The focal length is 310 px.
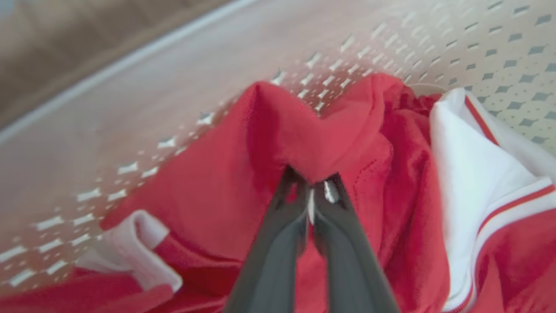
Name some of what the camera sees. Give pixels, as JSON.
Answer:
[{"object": "red clothing", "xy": [338, 130]}]

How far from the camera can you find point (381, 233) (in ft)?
0.416

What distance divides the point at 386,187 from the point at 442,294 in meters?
0.044

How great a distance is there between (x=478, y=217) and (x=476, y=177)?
0.052ft

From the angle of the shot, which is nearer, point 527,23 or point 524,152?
point 527,23

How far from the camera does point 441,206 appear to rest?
118mm

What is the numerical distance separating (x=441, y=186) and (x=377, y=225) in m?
0.030

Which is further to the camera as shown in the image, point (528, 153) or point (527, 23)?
point (528, 153)

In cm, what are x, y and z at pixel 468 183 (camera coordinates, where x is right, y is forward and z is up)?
(7.5, 11.7, -1.1)

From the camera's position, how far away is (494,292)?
0.119m

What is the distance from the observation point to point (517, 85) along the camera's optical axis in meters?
0.138

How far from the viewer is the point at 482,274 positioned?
0.122m

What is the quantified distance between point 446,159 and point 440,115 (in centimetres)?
1.8

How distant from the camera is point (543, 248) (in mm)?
123

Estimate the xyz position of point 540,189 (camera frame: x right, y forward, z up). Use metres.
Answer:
(0.113, 0.125, -0.014)

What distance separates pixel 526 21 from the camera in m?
0.111

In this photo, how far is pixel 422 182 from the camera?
121 millimetres
